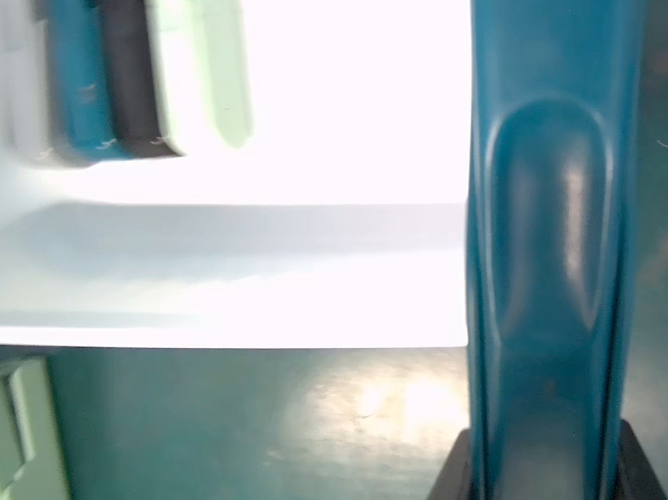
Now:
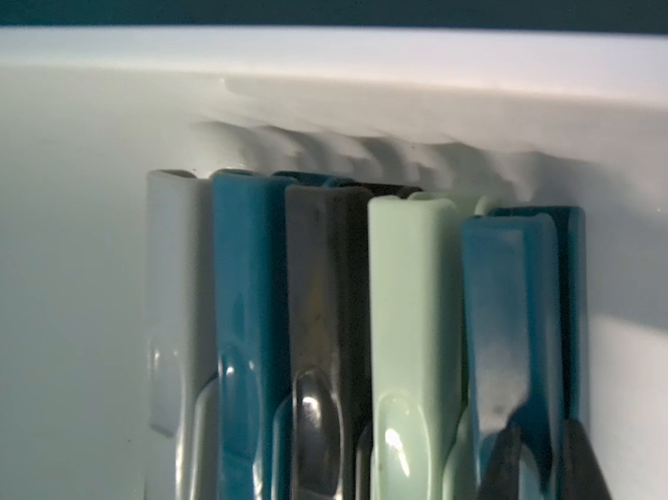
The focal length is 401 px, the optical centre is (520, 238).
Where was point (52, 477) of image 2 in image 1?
out of view
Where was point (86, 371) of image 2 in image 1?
out of view
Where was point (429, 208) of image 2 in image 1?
out of view
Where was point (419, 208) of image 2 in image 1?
out of view
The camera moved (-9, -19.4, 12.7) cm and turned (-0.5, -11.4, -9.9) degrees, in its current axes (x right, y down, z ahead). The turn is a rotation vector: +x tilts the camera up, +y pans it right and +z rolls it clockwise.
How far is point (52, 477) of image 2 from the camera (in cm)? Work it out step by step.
Match in image 1: out of view, so can't triangulate
Depth ~ 13.7 cm
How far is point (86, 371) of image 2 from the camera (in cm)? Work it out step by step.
Match in image 1: out of view, so can't triangulate
Depth ~ 14.6 cm
